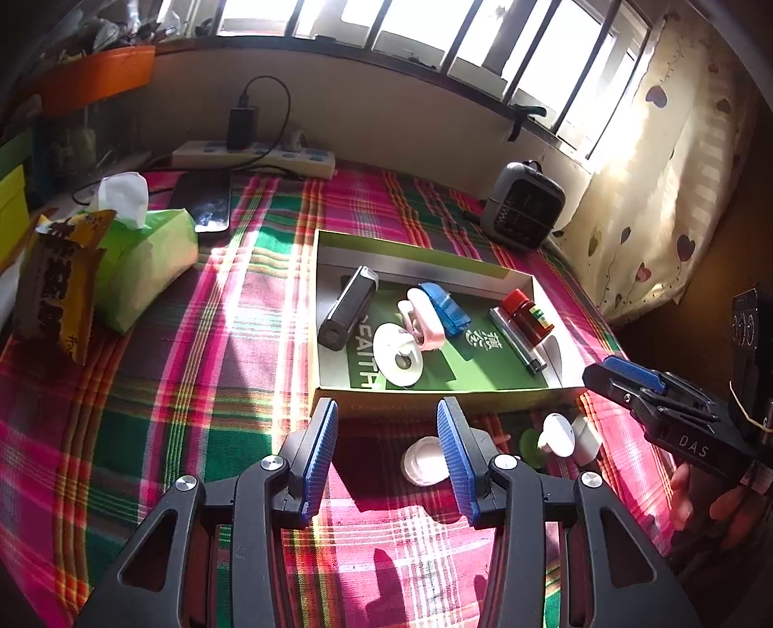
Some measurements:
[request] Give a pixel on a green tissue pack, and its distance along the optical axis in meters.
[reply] (145, 256), 0.146 metres
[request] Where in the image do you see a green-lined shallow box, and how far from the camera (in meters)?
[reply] (425, 259), 0.270 metres
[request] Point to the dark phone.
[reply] (208, 203)
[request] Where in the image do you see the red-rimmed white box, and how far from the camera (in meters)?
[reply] Not in the image.
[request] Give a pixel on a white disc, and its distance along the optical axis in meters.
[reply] (399, 354), 0.189 metres
